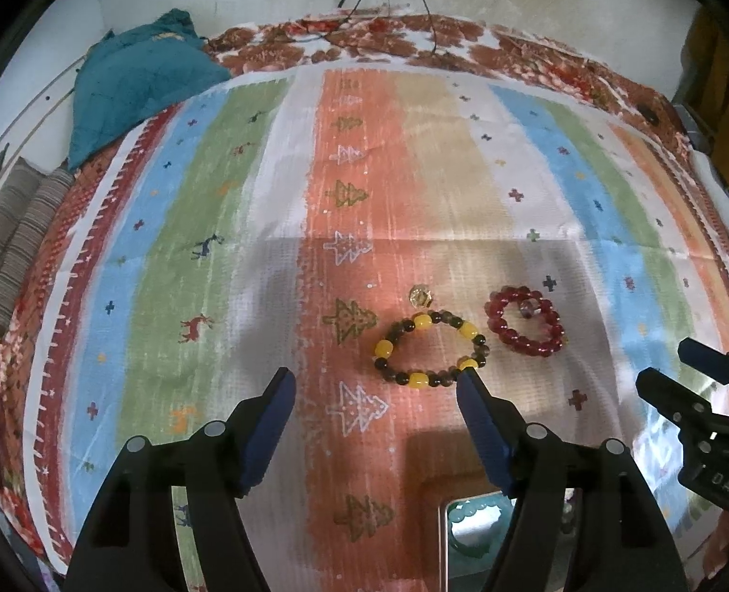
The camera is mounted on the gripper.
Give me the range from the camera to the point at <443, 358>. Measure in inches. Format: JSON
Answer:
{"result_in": 8.4}
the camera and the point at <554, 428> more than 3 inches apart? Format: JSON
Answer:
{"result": true}
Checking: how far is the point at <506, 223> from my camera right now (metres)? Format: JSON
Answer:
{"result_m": 0.270}
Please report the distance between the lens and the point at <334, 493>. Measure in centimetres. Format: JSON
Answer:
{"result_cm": 16.4}
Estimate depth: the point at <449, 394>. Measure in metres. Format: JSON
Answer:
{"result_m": 0.200}
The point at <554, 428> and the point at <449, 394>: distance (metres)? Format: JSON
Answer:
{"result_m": 0.100}
